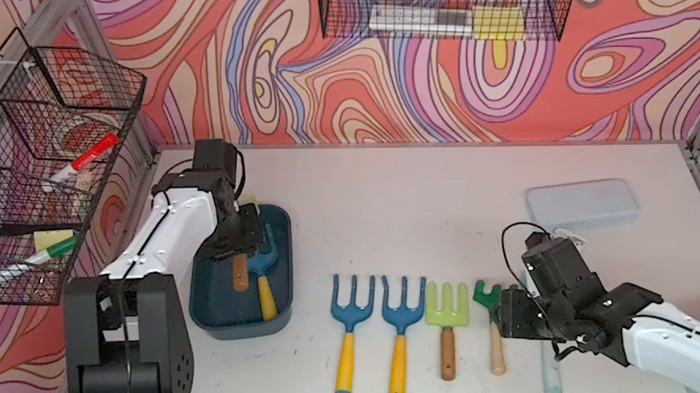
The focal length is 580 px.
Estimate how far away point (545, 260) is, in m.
0.69
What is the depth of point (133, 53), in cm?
107.7
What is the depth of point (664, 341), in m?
0.56
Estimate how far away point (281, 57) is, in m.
1.10
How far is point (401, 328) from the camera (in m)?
0.96
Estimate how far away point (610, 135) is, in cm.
126.6
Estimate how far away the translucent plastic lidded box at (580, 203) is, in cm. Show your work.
Actual span: about 22.0 cm
Endpoints: (525, 210), (636, 196)
Span in pixels = sqrt((636 - 525)^2 + (210 - 196)^2) = 112 px
Distance from the camera = focal length * actual span / span in pixels = 580 * 22.0 / 112 = 113.9 cm
